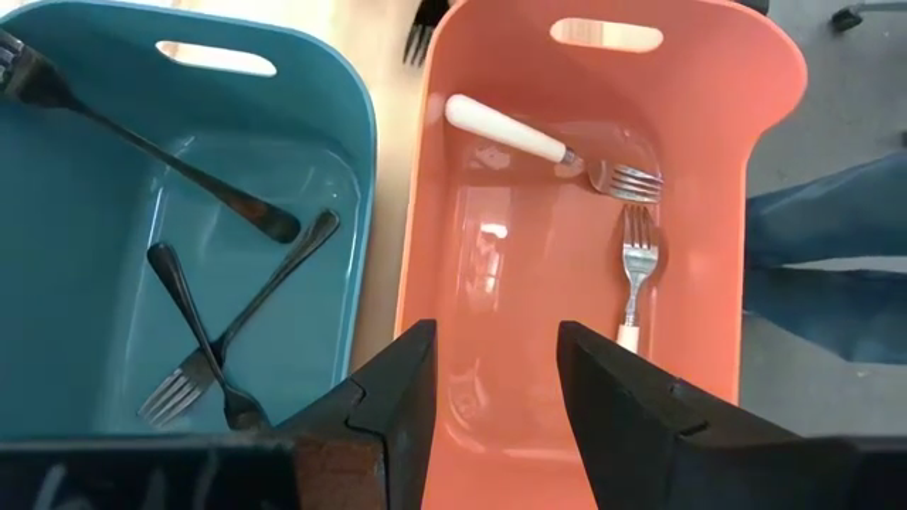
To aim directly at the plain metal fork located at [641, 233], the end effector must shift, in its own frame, down.
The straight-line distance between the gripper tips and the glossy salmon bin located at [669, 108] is 25.1 centimetres.
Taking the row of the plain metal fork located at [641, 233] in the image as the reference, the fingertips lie below it.
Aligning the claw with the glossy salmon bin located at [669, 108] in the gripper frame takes 12.5 centimetres to the right and 4.7 centimetres up.
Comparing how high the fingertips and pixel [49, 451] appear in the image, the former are higher.
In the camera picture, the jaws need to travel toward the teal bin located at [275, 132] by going up.
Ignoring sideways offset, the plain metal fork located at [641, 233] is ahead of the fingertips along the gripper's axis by 21.6 centimetres.
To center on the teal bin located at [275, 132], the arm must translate left.
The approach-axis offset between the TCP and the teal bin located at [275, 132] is 22.6 centimetres.
